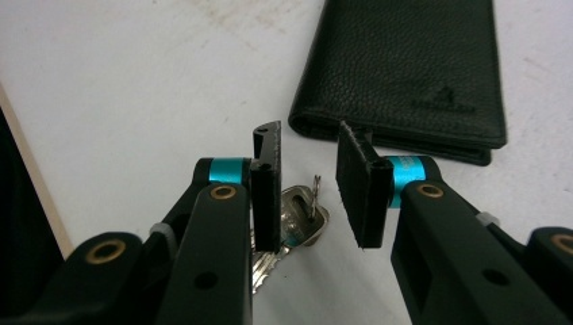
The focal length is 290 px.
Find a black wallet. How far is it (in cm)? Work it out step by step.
Location: (400, 77)
Edge pixels: (302, 82), (499, 82)
Apparent span = 499 - 302 = 197 px
True span ≈ 9.1 cm
Distance = focal length · true span / apparent span = 290 · 9.1 / 197 = 13.4 cm
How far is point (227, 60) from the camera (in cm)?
18.6
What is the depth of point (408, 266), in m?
0.070
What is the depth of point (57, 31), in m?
0.226
